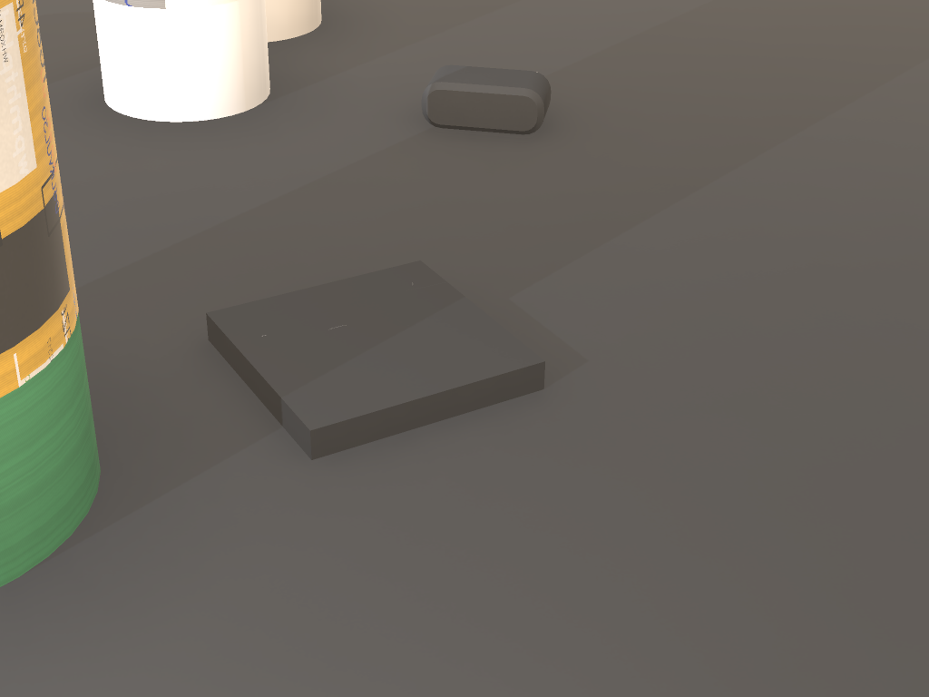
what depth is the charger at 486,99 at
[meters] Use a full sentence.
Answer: The camera is separated from the charger at 486,99 by 0.479 m.
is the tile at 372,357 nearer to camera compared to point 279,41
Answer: yes
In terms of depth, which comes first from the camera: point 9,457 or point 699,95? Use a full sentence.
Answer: Of point 9,457 and point 699,95, the shallower in depth is point 9,457.
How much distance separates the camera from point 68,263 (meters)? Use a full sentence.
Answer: Seen from the camera, point 68,263 lies at a depth of 0.277 m.
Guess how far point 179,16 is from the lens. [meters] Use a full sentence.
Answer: From where the picture was taken, point 179,16 is about 0.472 m away.
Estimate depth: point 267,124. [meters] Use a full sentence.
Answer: Point 267,124 sits 0.489 m from the camera.
